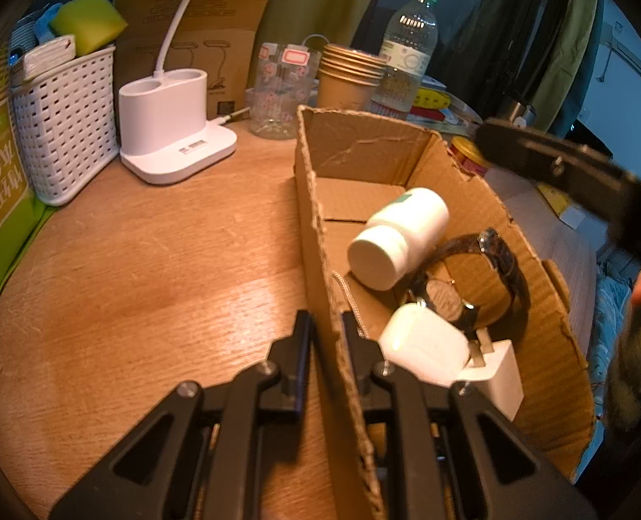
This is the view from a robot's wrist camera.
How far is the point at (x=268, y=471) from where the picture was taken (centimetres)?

8.6 cm

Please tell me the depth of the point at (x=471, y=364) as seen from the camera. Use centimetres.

10.7 cm

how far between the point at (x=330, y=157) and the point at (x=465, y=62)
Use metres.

0.827 m

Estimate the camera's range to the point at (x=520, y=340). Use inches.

4.5 in

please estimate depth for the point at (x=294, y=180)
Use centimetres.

21.4 cm

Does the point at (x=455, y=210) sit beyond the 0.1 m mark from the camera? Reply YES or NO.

YES

